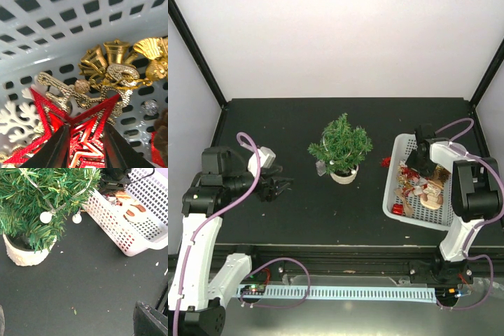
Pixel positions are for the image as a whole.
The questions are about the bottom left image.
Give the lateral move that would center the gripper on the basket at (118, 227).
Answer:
Relative to the jaws, the side-to-side position of the basket at (118, 227) is 0.112 metres right.
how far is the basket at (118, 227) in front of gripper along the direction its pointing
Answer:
The fingertips would draw level with the basket at (118, 227) after a forward move of 0.365 metres.
